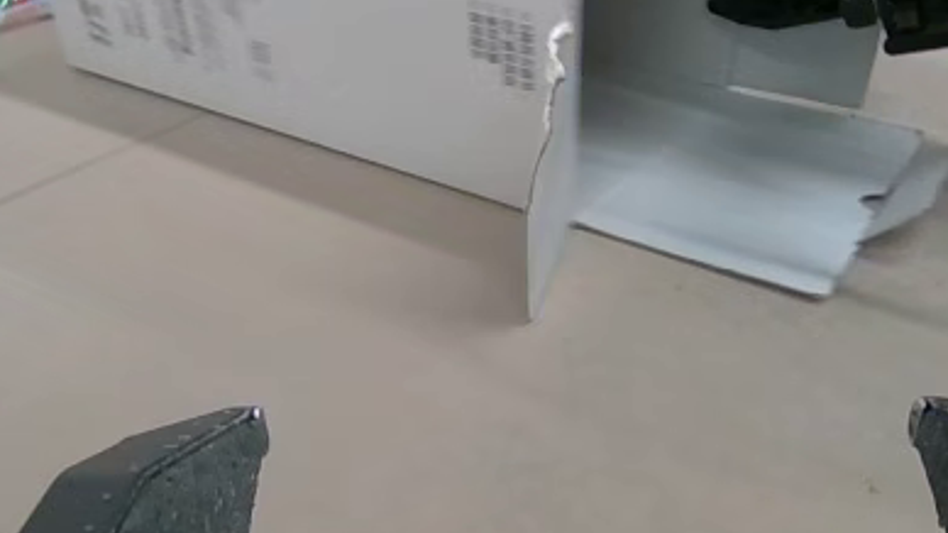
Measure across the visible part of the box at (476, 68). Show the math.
True size ≈ 35.3 cm
Opposite edges: (57, 1), (918, 140)
Apparent size = √((918 − 57)² + (140 − 1)²) = 872 px
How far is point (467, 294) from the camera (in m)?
0.284
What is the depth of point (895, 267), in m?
0.315
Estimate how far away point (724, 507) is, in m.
0.221
